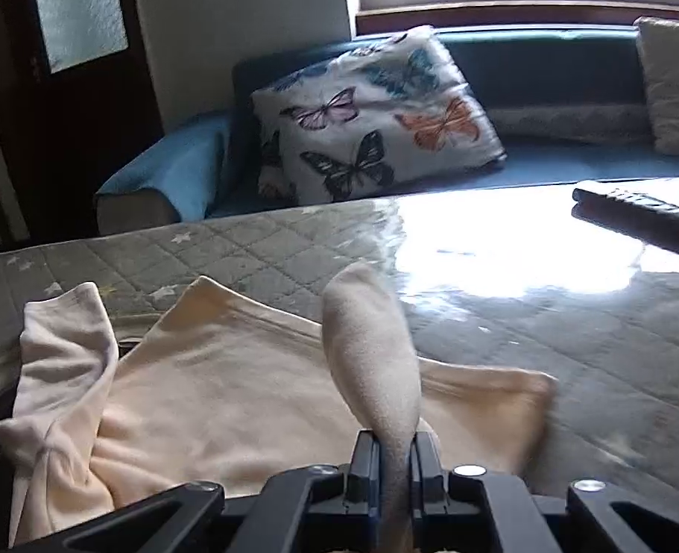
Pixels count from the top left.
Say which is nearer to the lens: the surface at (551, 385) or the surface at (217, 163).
The surface at (551, 385)

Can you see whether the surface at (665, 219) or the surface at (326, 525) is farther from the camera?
The surface at (665, 219)

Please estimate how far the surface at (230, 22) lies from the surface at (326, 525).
~2.07 meters

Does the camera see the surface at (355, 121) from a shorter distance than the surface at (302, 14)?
Yes

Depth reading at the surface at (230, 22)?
~1.87 meters

